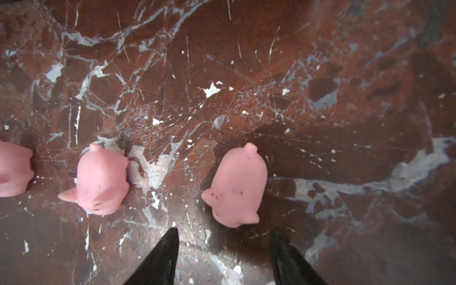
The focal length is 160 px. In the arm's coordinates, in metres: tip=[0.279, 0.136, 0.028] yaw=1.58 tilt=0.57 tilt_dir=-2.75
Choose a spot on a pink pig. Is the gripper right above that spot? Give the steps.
Pink pig: at (233, 196)
Where the gripper would land: (226, 221)
Offset right in the picture: about 0.009 m
Offset up in the picture: about 0.022 m
Picture right, in the arm's axes = (cos(yaw), sin(yaw)) = (cos(1.58), sin(1.58)) = (-0.009, 1.000)
Picture up, in the arm's axes = (-sin(yaw), cos(yaw)) = (-1.000, -0.009)
Move = offset right * picture right + offset up * picture up = 0.009 * (-0.009, 1.000) + 0.022 * (-1.000, -0.009) = (-0.022, 0.009) m
Goal = tip + move = (0.279, 0.136) + (-0.022, 0.009) = (0.257, 0.145) m
Distance to move = sqrt((-0.022)^2 + 0.009^2) = 0.024 m
Lined up (within 0.02 m)? 0.024 >= 0.02, so no
